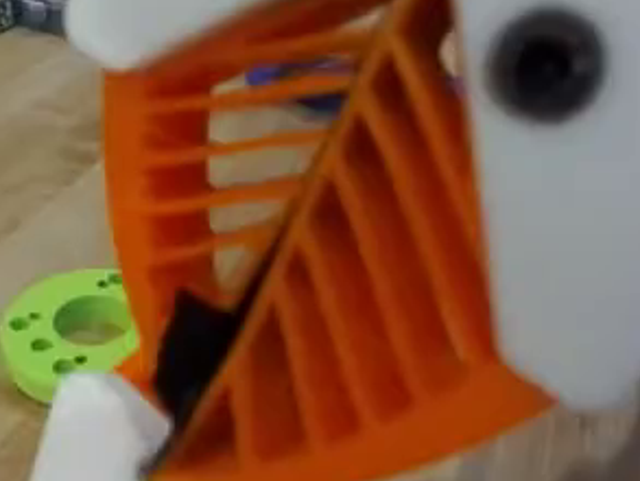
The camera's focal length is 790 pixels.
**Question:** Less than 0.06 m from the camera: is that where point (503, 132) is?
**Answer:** No

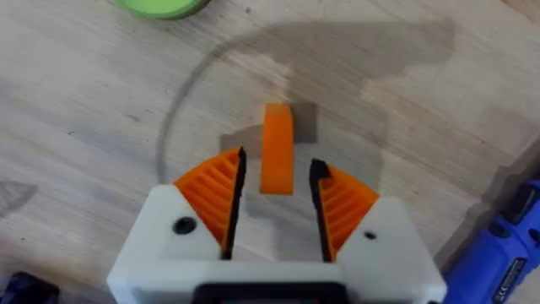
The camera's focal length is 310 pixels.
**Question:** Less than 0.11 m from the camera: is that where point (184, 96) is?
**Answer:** No

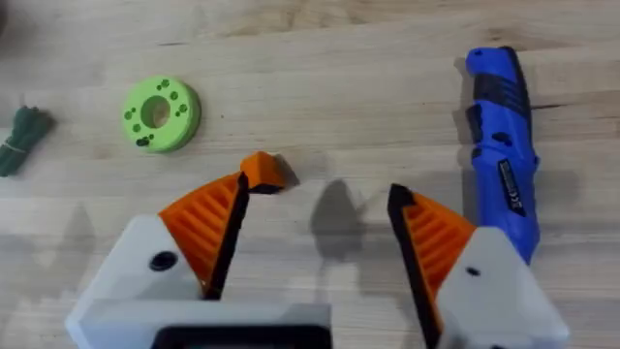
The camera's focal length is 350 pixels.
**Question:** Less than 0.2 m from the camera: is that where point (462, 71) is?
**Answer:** No

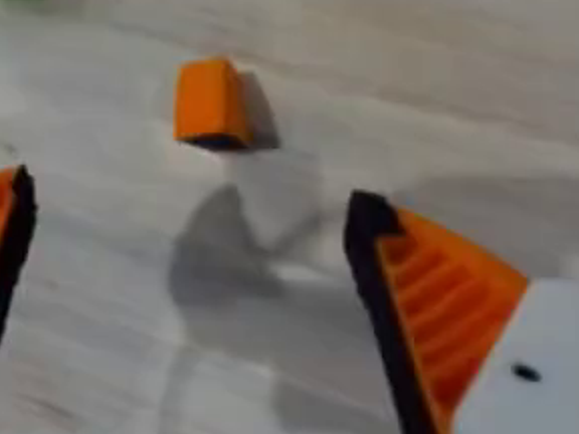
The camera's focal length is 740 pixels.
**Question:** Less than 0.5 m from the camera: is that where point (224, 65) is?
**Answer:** Yes

